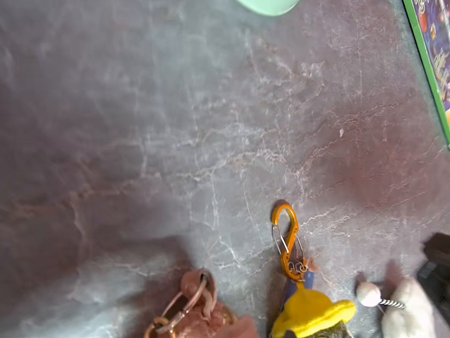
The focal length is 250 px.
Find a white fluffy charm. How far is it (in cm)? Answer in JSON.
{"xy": [409, 319], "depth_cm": 24.8}
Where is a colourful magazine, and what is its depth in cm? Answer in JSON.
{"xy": [440, 6], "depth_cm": 34.8}
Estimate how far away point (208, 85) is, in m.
0.152
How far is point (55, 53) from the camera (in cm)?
10.9
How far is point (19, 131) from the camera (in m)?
0.102
